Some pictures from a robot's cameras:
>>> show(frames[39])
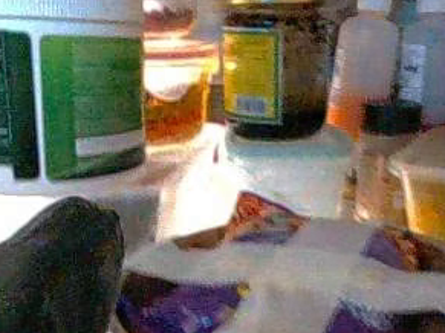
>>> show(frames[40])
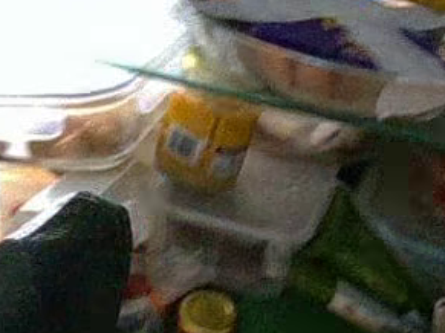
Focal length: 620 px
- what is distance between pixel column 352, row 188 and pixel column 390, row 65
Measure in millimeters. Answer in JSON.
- {"estimate_mm": 204}
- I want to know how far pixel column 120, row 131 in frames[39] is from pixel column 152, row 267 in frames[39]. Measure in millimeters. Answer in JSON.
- {"estimate_mm": 61}
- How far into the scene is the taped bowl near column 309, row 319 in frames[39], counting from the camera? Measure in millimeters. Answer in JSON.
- {"estimate_mm": 209}
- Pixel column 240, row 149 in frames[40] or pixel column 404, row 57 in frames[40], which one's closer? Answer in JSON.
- {"estimate": "pixel column 404, row 57 in frames[40]"}
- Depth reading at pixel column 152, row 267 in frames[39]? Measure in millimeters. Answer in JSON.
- {"estimate_mm": 274}
